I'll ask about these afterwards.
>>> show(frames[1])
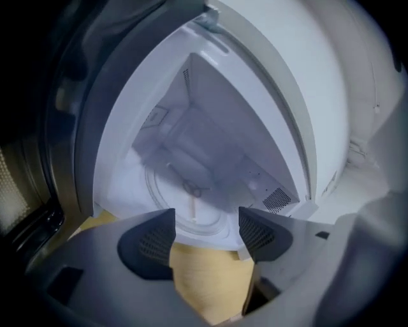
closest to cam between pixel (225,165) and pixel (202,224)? pixel (202,224)
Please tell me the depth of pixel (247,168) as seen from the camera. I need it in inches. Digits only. 12.6
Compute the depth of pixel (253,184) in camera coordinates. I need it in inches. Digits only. 10.6
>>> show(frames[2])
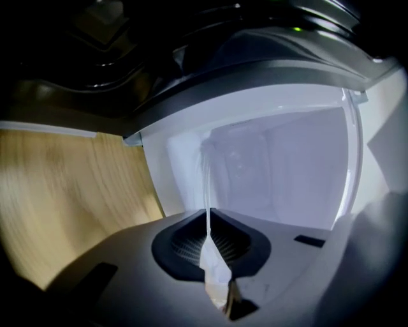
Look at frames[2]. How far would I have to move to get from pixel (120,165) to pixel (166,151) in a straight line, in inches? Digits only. 2.1
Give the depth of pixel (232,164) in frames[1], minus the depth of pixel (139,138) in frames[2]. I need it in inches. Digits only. 11.1
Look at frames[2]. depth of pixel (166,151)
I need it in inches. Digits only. 3.2
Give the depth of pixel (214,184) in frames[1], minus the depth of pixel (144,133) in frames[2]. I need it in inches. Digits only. 11.0
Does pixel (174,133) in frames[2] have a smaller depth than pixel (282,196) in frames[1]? Yes
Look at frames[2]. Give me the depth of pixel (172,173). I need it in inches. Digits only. 3.3
